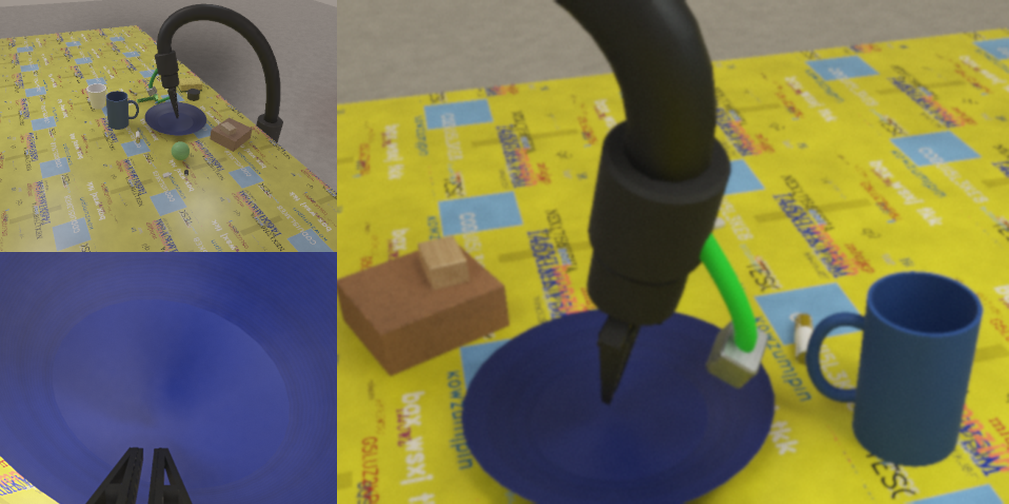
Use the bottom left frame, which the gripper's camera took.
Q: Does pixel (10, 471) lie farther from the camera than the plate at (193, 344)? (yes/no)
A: yes
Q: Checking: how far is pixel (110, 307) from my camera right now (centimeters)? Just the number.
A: 9.2
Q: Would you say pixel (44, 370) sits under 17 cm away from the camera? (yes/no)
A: yes
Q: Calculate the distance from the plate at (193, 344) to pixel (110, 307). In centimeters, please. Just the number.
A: 3.9
